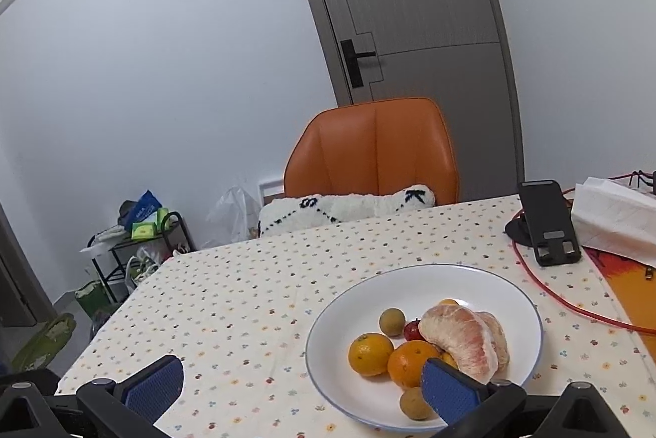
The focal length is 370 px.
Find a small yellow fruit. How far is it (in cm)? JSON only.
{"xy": [368, 353], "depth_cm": 30.3}
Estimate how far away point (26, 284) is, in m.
2.29
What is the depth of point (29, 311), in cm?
242.6
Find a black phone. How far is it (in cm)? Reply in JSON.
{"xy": [548, 216], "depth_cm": 38.9}
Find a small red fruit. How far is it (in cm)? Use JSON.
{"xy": [412, 328], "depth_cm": 32.4}
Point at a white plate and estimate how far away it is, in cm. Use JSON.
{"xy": [370, 401], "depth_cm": 29.1}
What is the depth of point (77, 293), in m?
2.08
